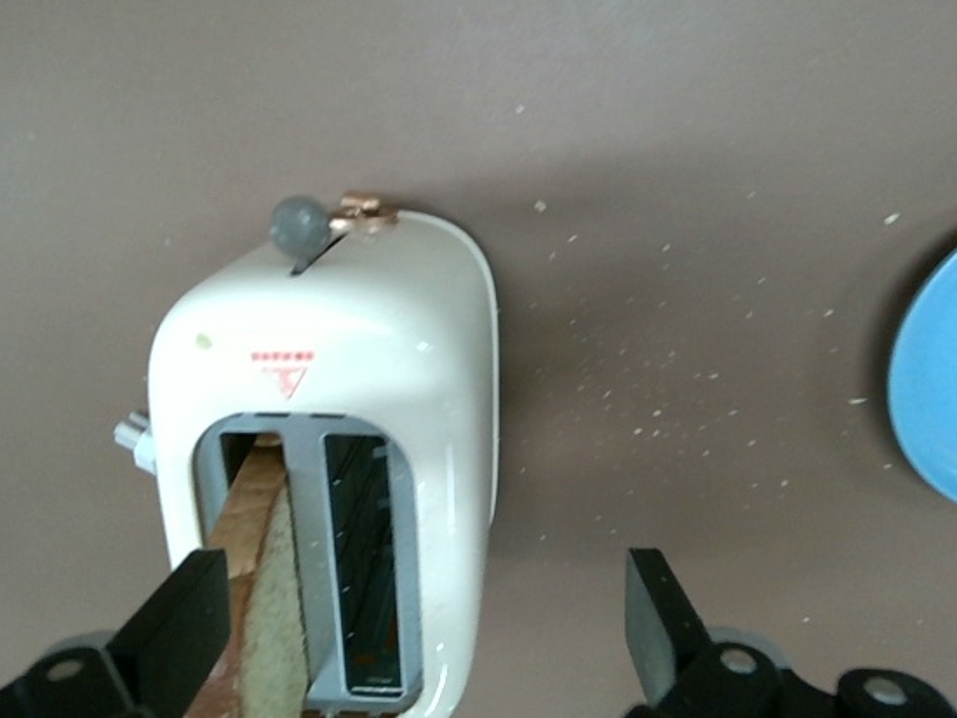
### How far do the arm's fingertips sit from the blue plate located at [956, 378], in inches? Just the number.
14.6

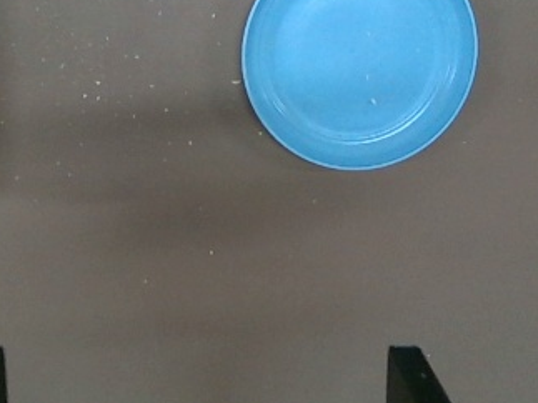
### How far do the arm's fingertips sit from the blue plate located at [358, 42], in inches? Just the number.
16.8

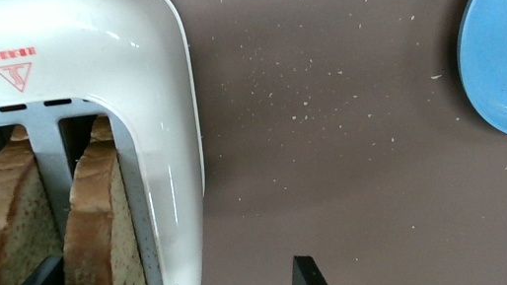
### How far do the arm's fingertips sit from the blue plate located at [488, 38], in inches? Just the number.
13.0

